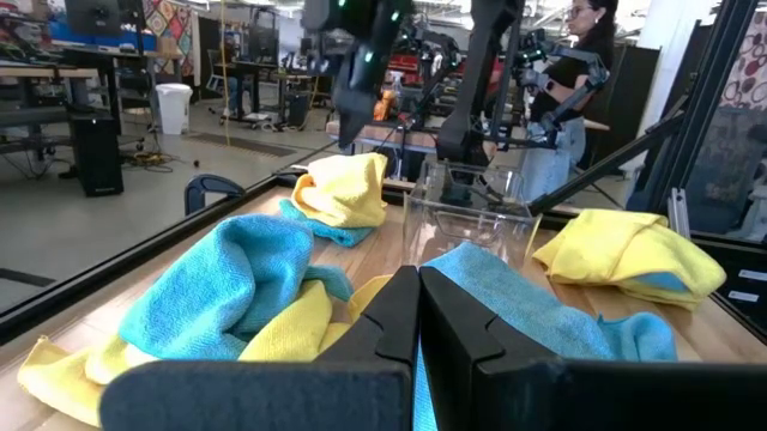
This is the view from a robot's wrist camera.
Operator: If we cropped this photo down to only its right half, would the teal towel located at column 228, row 286 still be in it? Format: JSON
Robot: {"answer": "no"}
Operator: Would a gripper starting at the left edge of the image have more or less risk of hitting the teal towel located at column 228, row 286 than one at the right edge? Format: JSON
Robot: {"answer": "more"}
